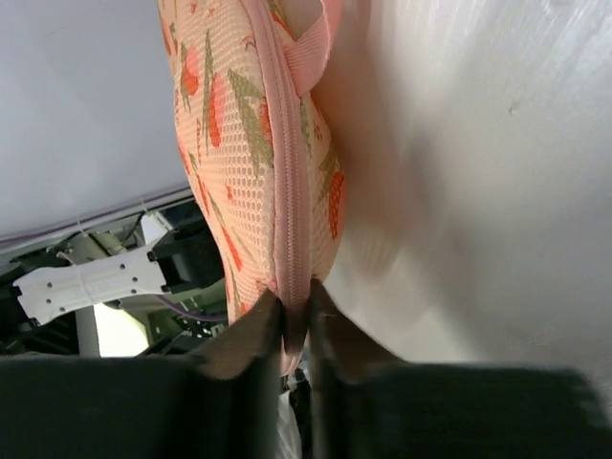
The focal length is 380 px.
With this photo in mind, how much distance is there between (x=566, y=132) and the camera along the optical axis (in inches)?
2.39

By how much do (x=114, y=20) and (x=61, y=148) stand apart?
9.94 inches

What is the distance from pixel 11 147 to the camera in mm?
605

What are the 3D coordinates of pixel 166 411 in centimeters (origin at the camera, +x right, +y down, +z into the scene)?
(-1.2, 1.5, 3.1)

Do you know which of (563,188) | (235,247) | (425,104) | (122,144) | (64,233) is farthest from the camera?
(64,233)

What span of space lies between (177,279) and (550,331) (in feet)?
1.46

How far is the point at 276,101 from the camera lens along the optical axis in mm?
117

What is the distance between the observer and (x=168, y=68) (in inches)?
23.82

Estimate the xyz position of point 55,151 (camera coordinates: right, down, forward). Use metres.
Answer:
(-0.433, -0.141, 0.642)

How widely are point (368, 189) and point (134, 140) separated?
2.148 ft

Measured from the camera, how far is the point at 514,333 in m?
0.09

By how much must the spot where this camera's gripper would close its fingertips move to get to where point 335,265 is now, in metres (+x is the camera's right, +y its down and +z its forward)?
(0.024, 0.002, 0.112)

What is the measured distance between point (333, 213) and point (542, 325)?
0.271 feet

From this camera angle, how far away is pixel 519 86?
0.07 m

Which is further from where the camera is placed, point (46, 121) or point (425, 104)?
point (46, 121)

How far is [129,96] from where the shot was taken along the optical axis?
61.6cm

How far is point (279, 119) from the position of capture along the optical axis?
116 millimetres

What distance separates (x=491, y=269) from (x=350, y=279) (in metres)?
0.14

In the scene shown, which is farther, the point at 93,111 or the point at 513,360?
the point at 93,111

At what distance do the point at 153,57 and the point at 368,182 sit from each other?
22.12 inches

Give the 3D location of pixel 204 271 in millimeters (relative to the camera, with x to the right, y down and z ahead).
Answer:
(-125, 47, 462)

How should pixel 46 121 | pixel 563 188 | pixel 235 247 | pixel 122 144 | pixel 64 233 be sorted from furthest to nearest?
pixel 64 233 → pixel 122 144 → pixel 46 121 → pixel 235 247 → pixel 563 188

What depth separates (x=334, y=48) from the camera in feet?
0.46

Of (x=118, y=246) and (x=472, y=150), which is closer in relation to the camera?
(x=472, y=150)

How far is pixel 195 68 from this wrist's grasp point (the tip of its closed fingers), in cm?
10.0

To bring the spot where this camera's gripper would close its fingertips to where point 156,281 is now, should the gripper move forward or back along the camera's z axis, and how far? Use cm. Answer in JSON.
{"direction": "forward", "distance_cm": 31.6}

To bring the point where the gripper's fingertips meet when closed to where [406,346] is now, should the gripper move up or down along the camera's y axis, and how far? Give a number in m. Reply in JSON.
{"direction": "down", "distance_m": 0.033}
